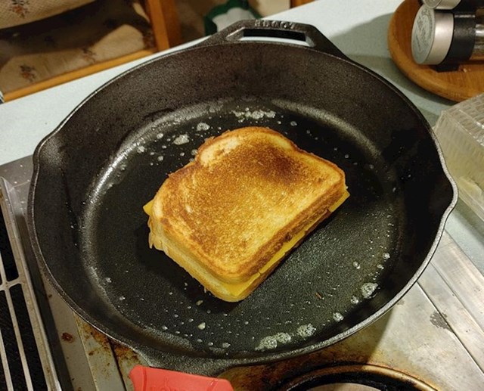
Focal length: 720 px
1. Tell me: the stove burner or the skillet handle at pixel [276, 32], which is nearer the camera?
the stove burner
2. 1.8 cm: is the canister lid at pixel [431, 35] wider than that? (Y/N)
Y
3. Teleop here, how wide is the toasted bread slice at pixel [241, 209] so I can set the jaws?
13.3 cm
4. How long is the skillet handle at pixel [276, 32] at its longest point?
11.9 cm
